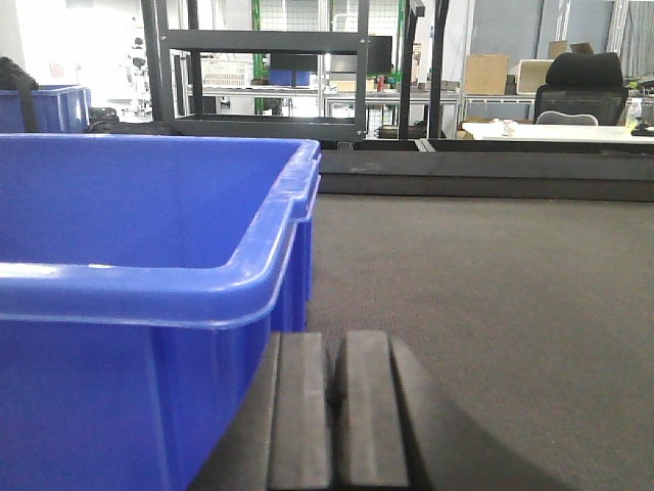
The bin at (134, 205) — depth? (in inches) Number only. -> 20.5
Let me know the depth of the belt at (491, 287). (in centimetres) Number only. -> 58.7
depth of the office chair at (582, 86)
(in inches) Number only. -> 115.0
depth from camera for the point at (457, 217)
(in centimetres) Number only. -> 85.5
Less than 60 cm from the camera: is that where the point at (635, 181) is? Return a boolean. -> False
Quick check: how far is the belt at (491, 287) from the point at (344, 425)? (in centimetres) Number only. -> 54.0
